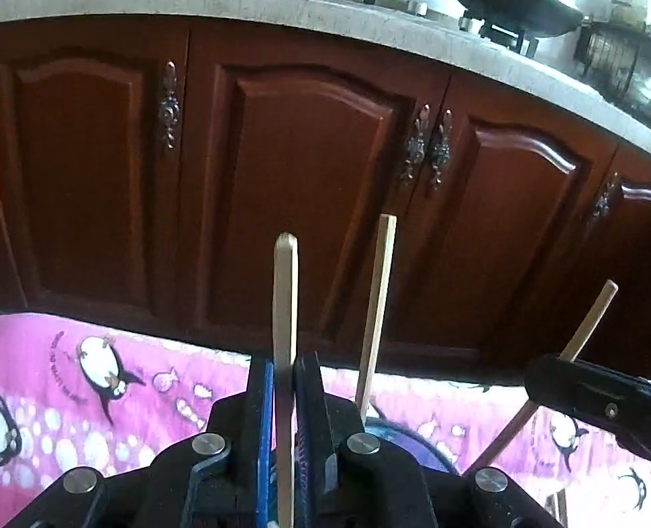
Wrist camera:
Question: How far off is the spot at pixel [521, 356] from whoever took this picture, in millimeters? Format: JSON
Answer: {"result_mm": 996}

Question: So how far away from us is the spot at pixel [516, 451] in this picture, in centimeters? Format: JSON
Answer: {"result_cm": 29.5}

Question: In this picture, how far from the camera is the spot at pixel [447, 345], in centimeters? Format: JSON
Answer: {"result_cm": 95.1}

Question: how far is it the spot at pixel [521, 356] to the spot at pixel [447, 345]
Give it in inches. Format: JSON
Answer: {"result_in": 9.4}

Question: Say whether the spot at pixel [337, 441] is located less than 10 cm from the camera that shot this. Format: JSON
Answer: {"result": true}

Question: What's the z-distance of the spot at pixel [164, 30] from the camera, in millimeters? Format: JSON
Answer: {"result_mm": 503}

